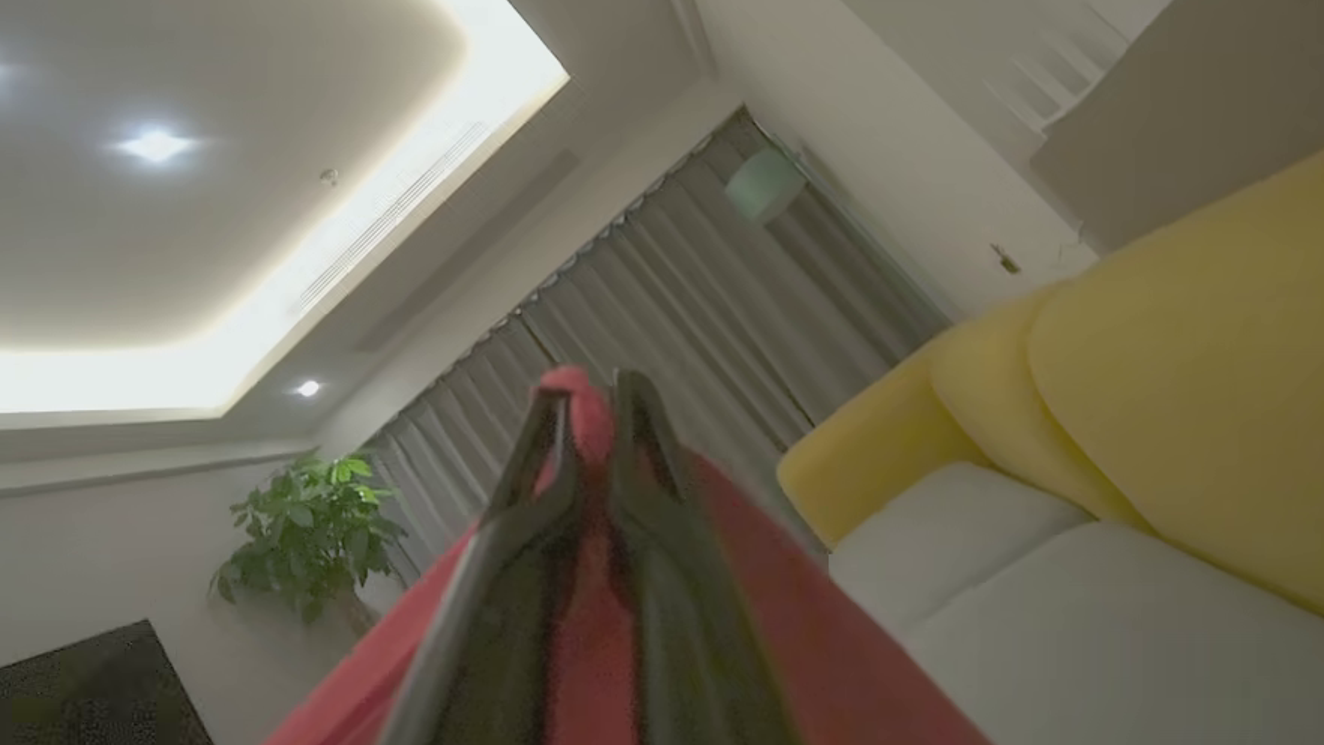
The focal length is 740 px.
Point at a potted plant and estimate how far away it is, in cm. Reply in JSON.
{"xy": [311, 520], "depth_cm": 311.3}
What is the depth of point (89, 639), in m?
2.406
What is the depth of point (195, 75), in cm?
211.9
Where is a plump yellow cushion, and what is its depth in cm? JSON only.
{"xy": [1291, 358], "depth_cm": 51.1}
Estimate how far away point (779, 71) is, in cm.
252.0
